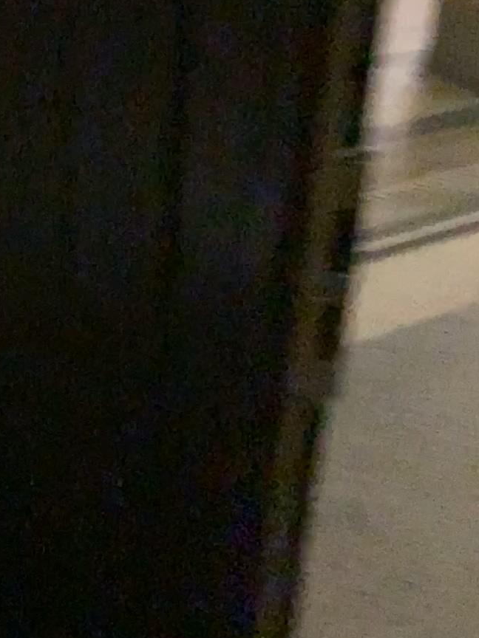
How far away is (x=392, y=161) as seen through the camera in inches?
136

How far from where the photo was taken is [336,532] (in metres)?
2.15

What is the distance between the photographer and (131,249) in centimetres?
102

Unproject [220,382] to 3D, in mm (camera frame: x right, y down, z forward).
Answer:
(-15, 51, 958)

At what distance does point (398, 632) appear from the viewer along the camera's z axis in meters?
1.98

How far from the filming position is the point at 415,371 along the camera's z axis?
102 inches

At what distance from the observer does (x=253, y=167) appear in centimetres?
82

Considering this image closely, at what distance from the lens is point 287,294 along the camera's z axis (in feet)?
2.67

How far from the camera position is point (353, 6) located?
71 cm

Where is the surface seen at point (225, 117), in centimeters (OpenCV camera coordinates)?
(-1, -15, 84)

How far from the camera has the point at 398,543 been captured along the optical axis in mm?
2147
